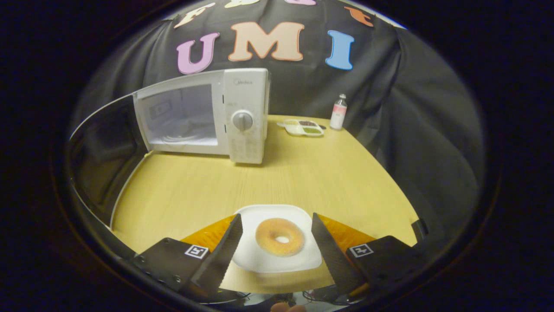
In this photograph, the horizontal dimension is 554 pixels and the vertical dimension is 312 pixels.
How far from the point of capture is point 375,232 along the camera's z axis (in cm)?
19.4

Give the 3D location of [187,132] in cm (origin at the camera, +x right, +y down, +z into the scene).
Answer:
(-29.7, -9.7, 38.0)

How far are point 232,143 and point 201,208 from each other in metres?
0.177

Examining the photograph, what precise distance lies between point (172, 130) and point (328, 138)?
1.946 feet

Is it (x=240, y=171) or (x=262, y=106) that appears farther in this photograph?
(x=240, y=171)

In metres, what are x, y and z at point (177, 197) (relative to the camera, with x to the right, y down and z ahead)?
(-0.225, 0.099, 0.241)

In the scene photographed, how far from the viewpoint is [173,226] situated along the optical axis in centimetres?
18.0

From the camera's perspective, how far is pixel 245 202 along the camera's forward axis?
0.262 meters

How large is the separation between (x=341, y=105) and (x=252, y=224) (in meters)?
0.612

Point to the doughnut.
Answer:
(279, 237)

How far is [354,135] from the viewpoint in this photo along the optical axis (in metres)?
0.802

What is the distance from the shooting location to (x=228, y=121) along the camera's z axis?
27.1 centimetres

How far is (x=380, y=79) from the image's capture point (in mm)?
513

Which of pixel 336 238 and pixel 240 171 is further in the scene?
pixel 240 171

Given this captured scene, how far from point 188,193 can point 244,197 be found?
5.14 inches

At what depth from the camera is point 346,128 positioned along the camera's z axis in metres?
0.769

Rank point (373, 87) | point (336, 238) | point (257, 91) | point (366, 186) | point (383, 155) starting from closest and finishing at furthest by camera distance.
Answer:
1. point (336, 238)
2. point (257, 91)
3. point (366, 186)
4. point (373, 87)
5. point (383, 155)

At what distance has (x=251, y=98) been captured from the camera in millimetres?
241
